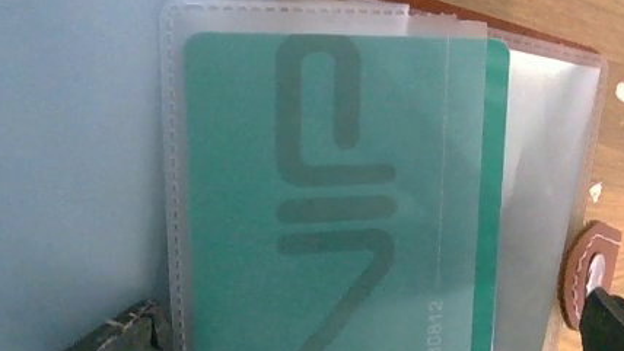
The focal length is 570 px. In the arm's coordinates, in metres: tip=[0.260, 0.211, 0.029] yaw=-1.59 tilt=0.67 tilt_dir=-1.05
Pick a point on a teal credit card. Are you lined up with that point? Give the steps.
Teal credit card: at (346, 153)
Spot straight below the gripper: (360, 321)
Offset right in the image ≈ -0.003 m
Offset up in the image ≈ 0.031 m
Image right, in the arm's axes = (cos(yaw), sin(yaw)) = (cos(-1.59), sin(-1.59)) = (-0.019, -1.000)
Image up, in the arm's axes = (-sin(yaw), cos(yaw)) = (1.000, -0.019)
Move = offset right × image right + offset up × image up = -0.003 × (-0.019, -1.000) + 0.031 × (1.000, -0.019) = (0.031, 0.002) m
Target = tip + move = (0.260, 0.211) + (0.031, 0.002) = (0.291, 0.213) m
Length of the move = √(0.031² + 0.002²) = 0.031 m
Lined up (within 0.02 m)? 0.031 ≥ 0.02, so no
